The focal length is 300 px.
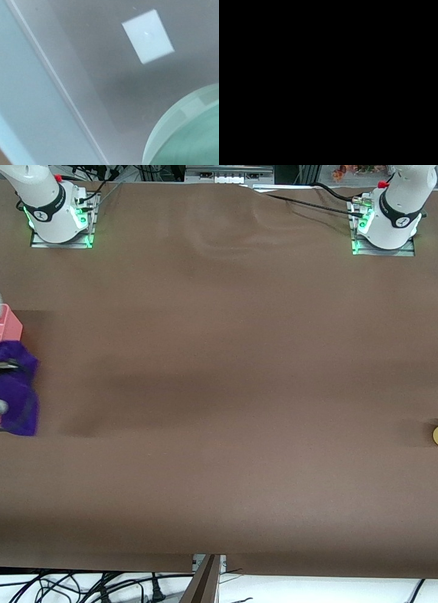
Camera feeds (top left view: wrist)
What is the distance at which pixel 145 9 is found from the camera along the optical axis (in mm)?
273

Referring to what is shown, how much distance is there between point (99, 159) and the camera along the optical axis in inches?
13.95

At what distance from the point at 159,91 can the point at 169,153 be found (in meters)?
0.12

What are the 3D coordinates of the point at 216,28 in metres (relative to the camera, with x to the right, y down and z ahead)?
(0.102, -0.051, 0.269)

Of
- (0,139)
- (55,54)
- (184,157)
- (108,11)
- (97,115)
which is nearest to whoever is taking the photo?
(184,157)

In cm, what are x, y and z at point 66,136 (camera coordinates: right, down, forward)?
(-4.2, 5.5, 31.8)

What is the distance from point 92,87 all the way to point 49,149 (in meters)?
0.07

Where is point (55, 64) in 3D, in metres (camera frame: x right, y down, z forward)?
(-0.053, -0.019, 0.311)

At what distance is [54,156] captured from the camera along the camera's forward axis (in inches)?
11.62

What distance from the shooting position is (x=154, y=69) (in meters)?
0.30

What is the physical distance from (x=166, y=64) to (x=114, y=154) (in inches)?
5.04

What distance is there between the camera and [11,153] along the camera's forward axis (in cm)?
25.8

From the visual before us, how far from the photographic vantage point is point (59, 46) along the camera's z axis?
30.2 centimetres

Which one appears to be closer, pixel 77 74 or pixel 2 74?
pixel 2 74

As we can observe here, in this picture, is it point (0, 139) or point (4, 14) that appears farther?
point (4, 14)

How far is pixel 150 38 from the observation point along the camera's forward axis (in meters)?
0.28

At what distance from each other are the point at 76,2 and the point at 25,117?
113 mm

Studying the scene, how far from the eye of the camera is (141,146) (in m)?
0.34

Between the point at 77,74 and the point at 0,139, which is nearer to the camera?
the point at 0,139

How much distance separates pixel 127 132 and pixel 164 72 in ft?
0.28

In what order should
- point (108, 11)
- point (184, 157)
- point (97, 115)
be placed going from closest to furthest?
point (184, 157) < point (108, 11) < point (97, 115)

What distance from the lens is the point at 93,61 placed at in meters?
0.30

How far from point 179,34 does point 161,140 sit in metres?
0.16
